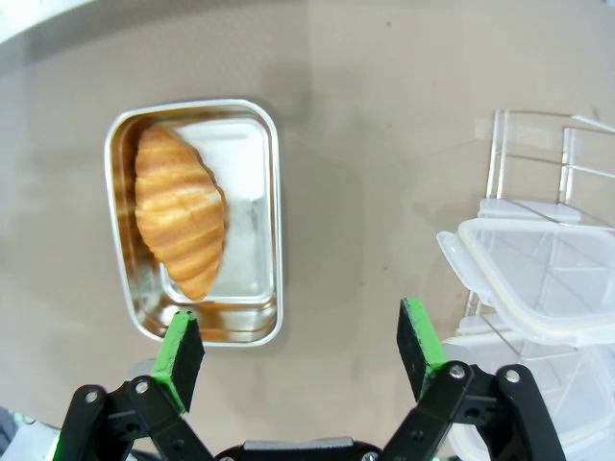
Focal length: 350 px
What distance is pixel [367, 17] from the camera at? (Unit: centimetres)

25.1 centimetres

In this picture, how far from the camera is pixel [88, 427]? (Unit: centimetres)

6.9 centimetres

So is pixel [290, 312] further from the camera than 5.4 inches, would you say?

Yes

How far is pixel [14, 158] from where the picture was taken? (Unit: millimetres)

282 millimetres

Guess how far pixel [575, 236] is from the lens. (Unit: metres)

0.295 metres

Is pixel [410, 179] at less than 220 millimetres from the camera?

No

